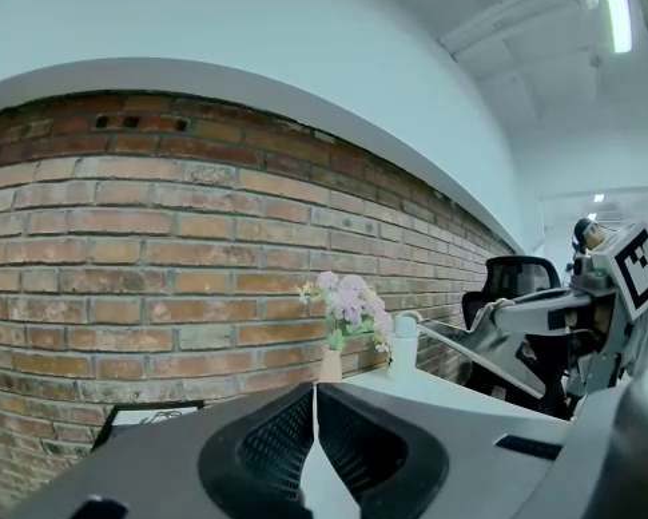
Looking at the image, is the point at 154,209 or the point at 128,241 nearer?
the point at 128,241

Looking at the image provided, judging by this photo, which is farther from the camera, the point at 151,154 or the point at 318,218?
the point at 318,218

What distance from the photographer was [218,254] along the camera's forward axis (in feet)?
1.26

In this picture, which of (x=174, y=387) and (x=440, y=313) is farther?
(x=440, y=313)

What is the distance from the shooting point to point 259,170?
44.7 centimetres

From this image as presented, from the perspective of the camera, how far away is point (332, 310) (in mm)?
360

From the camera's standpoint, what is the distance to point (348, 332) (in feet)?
1.29

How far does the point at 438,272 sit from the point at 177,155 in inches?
38.60

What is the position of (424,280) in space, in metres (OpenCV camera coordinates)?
(0.399, 0.076, 0.759)

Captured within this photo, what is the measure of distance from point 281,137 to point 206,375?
0.59 meters

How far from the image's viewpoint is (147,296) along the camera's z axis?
11.96 inches

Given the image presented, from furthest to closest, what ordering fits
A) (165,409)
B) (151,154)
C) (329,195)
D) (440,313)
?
(440,313), (329,195), (151,154), (165,409)

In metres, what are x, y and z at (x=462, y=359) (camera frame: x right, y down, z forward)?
(0.844, 0.571, 0.992)

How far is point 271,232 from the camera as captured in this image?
0.45 metres

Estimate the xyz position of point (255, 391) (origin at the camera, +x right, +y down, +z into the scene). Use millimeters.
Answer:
(-157, 304, 391)

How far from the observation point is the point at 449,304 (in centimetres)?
88.0

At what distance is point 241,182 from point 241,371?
422mm

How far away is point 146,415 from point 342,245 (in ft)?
1.98

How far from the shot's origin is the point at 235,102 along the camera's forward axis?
0.39m

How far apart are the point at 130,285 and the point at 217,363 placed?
0.779 ft

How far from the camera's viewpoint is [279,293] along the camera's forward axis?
0.45 m

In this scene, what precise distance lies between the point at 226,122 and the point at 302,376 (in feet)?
2.15

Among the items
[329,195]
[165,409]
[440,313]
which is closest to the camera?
[165,409]
